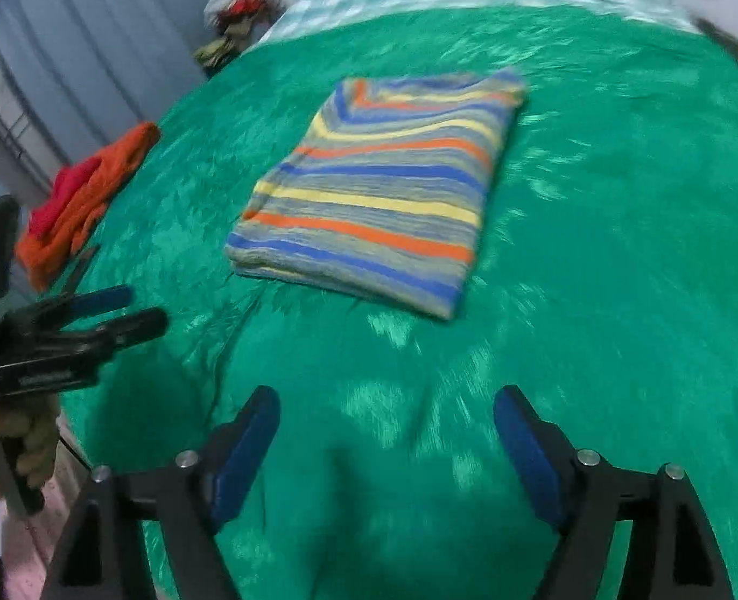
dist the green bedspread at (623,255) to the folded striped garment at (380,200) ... 0.139 m
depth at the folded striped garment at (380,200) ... 0.192 m
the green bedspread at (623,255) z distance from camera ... 0.125 m
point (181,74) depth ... 1.362 m
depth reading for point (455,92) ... 0.234 m
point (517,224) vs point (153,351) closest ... point (517,224)
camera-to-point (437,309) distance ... 0.145 m
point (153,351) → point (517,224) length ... 0.250 m
